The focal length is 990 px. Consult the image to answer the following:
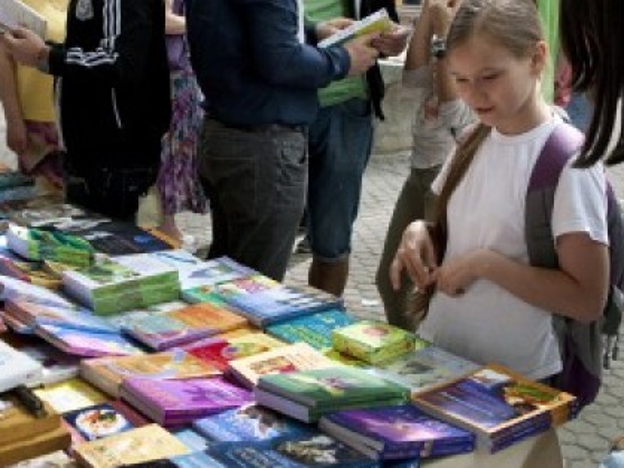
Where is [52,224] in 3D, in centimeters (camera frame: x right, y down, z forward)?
(-77, -3, 289)

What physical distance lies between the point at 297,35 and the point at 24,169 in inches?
60.1

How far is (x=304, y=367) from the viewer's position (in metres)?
2.00

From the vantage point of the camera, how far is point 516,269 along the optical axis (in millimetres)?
2086

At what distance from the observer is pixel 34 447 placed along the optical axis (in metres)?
1.47

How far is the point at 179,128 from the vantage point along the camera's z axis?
4618mm

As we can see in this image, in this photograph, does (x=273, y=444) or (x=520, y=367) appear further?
(x=520, y=367)

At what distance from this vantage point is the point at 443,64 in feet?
11.0

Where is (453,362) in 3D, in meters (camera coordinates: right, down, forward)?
(0.29, 0.27, 2.10)

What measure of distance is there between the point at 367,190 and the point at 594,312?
204 inches

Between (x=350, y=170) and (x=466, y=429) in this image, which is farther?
(x=350, y=170)

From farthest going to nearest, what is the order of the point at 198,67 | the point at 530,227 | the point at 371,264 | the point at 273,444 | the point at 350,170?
the point at 371,264 > the point at 350,170 > the point at 198,67 > the point at 530,227 > the point at 273,444

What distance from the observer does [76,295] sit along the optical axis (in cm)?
233

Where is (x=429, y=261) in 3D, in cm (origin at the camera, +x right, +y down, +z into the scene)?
(26, 6, 231)

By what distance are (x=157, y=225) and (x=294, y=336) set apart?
2.49 metres

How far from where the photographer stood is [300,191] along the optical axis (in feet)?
10.4

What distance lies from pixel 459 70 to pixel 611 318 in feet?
2.04

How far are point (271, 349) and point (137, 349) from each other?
287 mm

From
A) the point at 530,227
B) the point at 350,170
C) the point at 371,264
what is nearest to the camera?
the point at 530,227

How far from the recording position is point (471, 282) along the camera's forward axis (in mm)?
2177

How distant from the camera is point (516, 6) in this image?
2.13m

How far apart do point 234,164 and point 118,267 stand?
2.36 feet

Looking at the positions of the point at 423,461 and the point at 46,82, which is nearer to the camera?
the point at 423,461
